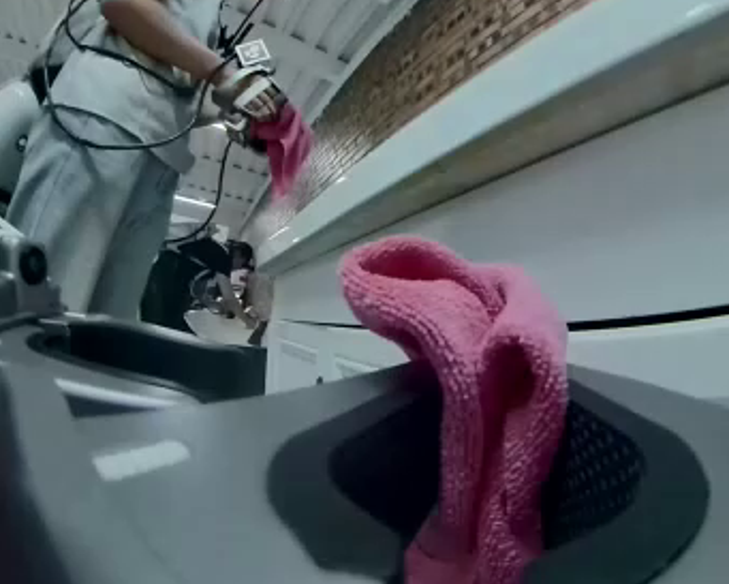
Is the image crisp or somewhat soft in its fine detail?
Somewhat soft and blurry
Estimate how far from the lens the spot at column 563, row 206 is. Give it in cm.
13.3 centimeters
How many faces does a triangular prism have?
Five faces
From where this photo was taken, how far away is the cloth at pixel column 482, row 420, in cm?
8.7 centimeters
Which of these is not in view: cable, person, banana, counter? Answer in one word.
Banana
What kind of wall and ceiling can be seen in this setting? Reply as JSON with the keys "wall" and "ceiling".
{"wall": "brick", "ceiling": "white with beams"}
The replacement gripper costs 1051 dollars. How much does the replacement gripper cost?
1051 dollars
